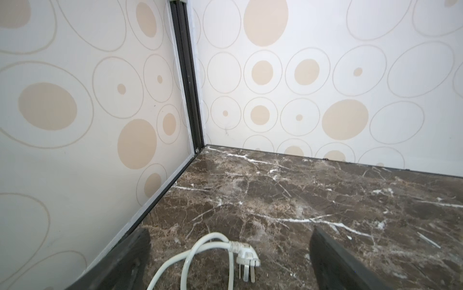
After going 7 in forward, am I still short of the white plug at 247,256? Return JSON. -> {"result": false}
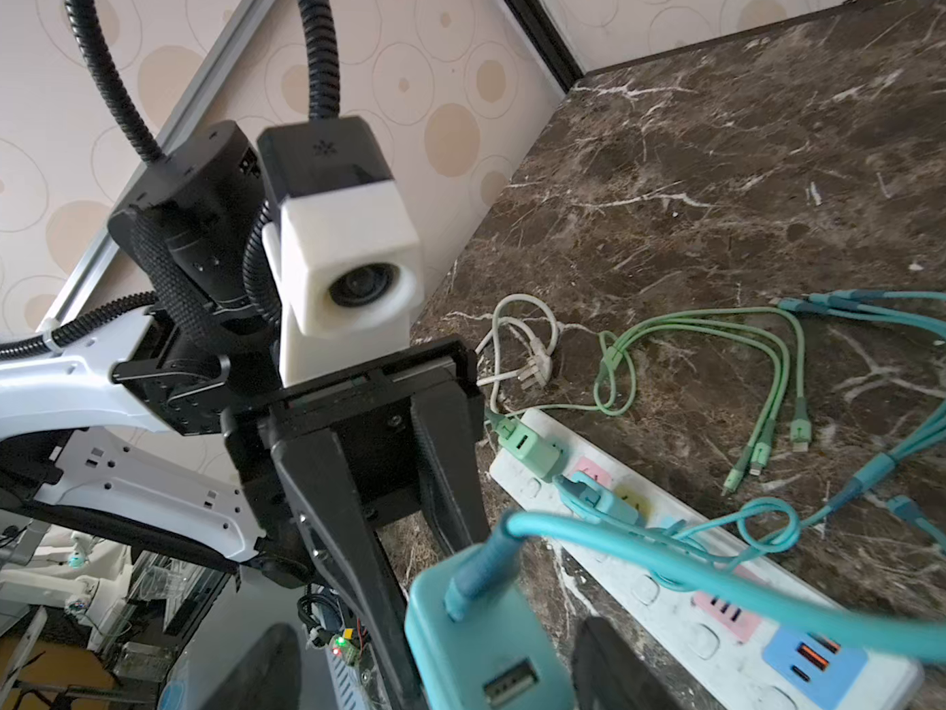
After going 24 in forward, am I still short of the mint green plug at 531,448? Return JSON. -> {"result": false}
